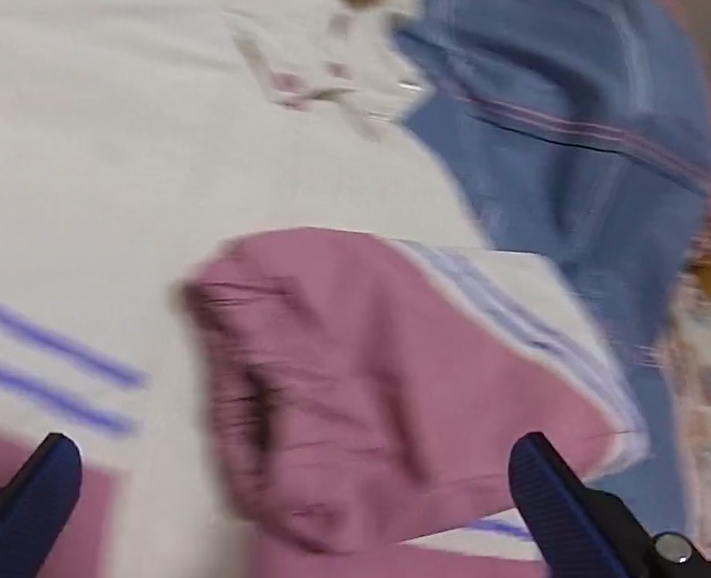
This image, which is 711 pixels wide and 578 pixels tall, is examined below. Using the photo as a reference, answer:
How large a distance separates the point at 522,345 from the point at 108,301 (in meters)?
0.24

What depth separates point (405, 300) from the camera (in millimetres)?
259

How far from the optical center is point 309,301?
0.22m

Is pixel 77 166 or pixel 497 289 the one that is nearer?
pixel 77 166

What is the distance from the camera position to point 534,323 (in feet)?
1.14

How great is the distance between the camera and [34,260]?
174 millimetres

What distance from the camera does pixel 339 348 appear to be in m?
0.22

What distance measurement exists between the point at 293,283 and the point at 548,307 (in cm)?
23.2

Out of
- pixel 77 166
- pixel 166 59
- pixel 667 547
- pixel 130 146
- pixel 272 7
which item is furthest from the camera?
pixel 272 7

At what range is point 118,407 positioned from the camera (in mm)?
177

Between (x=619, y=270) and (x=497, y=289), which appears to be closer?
(x=497, y=289)

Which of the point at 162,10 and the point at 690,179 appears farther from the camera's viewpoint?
the point at 690,179

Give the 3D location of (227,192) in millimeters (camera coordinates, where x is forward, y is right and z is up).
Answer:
(273, -67, 52)

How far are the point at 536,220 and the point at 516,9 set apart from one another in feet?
1.26

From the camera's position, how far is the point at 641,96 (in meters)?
0.67

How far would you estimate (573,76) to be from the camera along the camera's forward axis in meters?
0.70

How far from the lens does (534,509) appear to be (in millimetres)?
104

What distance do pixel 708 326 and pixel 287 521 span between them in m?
1.31

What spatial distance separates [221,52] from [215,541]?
282mm

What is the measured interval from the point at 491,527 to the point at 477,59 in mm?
674

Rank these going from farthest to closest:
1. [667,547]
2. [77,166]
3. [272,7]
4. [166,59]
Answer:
1. [272,7]
2. [166,59]
3. [77,166]
4. [667,547]

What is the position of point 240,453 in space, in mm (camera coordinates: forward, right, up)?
(198, -44, -65)

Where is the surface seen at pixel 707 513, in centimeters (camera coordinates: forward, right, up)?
(79.9, 70.4, -43.0)
